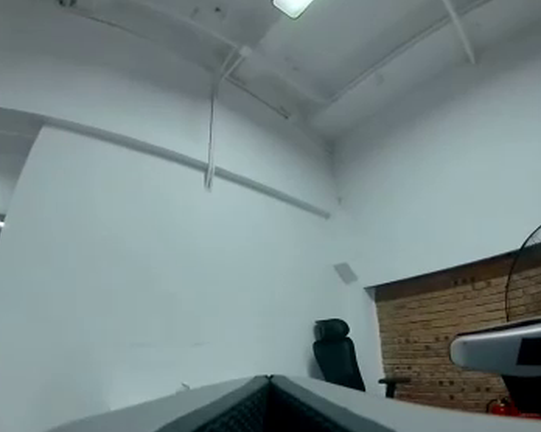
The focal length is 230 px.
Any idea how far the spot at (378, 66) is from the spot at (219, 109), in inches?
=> The distance is about 60.6 in.
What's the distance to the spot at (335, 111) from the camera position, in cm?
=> Looks like 247.0 cm.
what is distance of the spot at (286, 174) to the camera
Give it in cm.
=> Its depth is about 200.2 cm.
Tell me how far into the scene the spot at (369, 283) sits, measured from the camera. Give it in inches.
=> 75.4 in.
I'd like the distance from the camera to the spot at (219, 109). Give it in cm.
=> Roughly 179.3 cm.
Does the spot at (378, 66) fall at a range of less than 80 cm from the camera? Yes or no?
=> no
